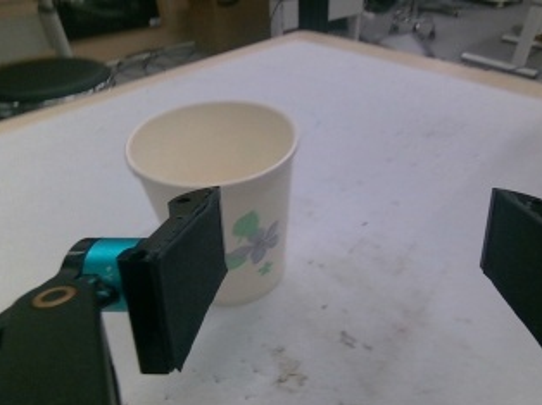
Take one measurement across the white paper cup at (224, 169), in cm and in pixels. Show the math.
Physical size ≈ 9.3 cm
Edge pixels: (190, 107), (282, 272)
Apparent size = √((282 − 190)² + (272 − 107)²) = 189 px
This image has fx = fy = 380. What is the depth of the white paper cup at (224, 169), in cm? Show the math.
Depth = focal length × physical size ÷ apparent size = 380 × 9.3 ÷ 189 = 18.7 cm
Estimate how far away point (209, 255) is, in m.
0.090
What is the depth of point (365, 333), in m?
0.176
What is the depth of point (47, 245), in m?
0.213
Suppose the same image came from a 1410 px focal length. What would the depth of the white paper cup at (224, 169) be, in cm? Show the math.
Depth = focal length × physical size ÷ apparent size = 1410 × 9.3 ÷ 189 = 69.4 cm
